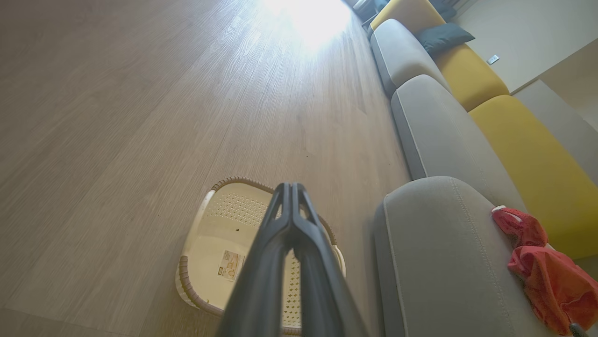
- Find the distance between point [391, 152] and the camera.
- 53.6 in.
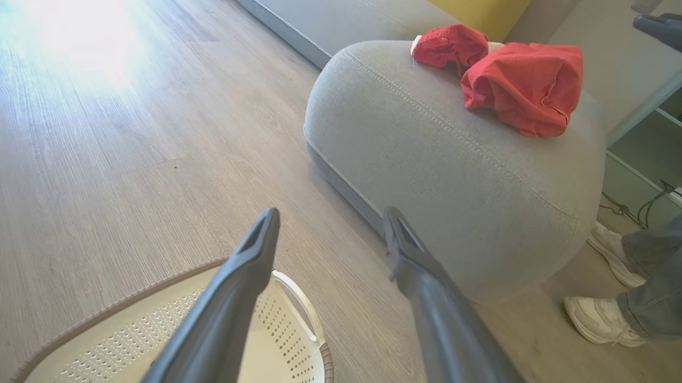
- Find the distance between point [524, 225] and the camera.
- 14.9 in.
